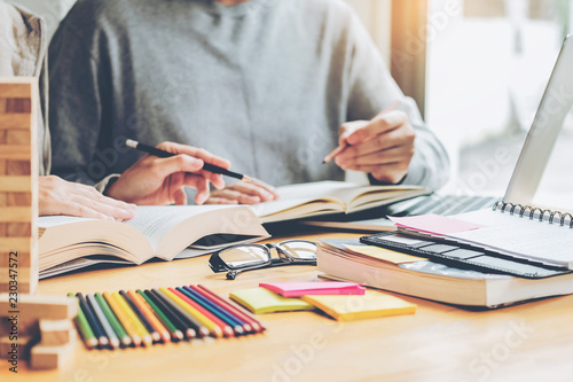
What does the black pen at (x=171, y=154) measure lengthwise, in mm? Roughly is fine. Return JSON. Answer: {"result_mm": 177}
The thick book at (x=143, y=235) is how far from the camera, in mm? Roughly is fine. Return JSON. Answer: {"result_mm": 951}
Give an estimate of the distance between the thick book at (x=143, y=235) and the black pen at (x=171, y=154). In mm, please. Roughly is fine. Return JSON. Answer: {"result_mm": 254}
